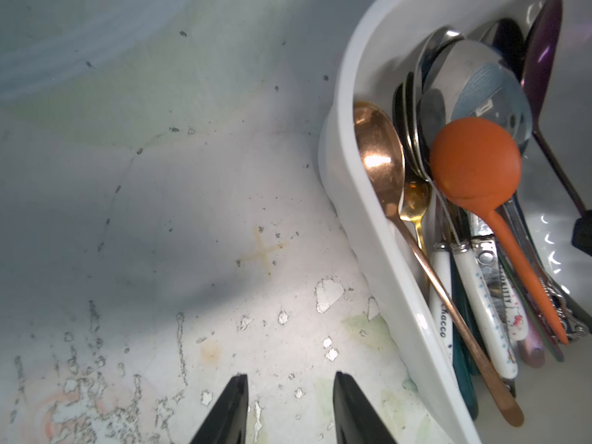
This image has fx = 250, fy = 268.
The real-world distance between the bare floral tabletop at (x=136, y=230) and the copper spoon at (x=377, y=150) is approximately 0.133 m.
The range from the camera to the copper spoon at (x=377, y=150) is 0.124 m.
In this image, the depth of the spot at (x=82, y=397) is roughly 0.132 m.
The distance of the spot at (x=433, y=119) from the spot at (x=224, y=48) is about 0.115 m.
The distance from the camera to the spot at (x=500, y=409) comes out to 0.153 m.
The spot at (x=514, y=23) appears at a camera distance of 0.130 m.
